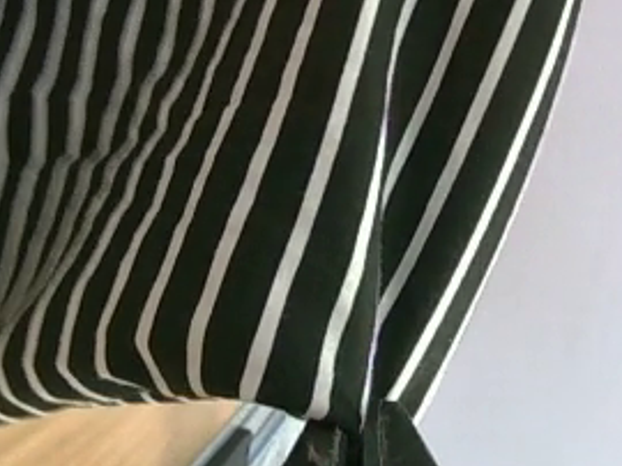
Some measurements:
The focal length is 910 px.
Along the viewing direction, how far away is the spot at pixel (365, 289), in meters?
0.132 m
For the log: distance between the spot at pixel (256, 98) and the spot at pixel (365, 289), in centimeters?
3.8 cm
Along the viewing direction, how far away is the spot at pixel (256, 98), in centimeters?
14.8 cm
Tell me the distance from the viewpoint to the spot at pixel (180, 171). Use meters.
0.153 m
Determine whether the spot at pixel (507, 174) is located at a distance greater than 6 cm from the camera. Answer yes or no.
yes
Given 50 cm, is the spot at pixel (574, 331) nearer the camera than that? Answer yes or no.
no
